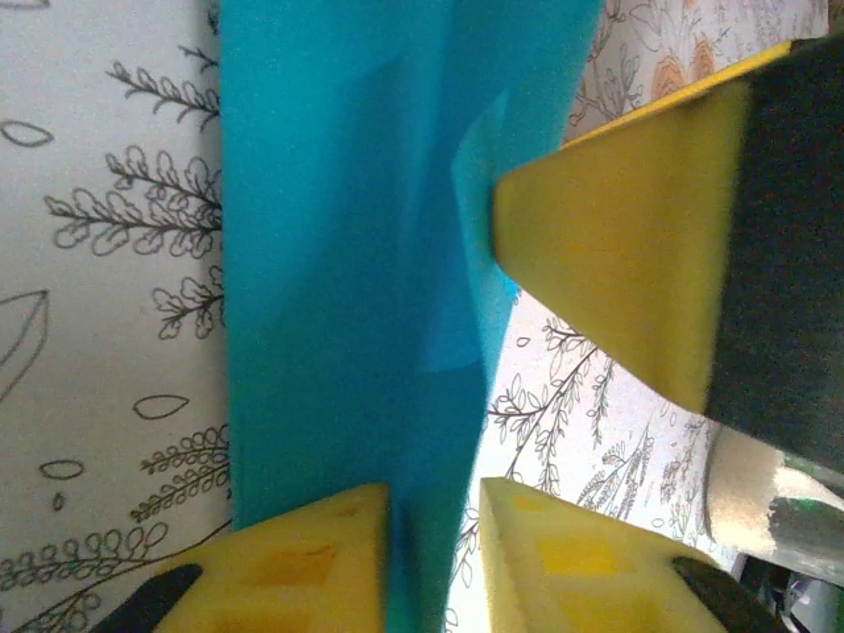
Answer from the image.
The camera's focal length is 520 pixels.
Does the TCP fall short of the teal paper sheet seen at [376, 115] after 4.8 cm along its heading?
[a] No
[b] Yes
[a]
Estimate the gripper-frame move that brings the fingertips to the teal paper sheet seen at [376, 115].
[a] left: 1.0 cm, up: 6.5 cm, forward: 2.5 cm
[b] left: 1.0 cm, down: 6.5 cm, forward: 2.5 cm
[a]
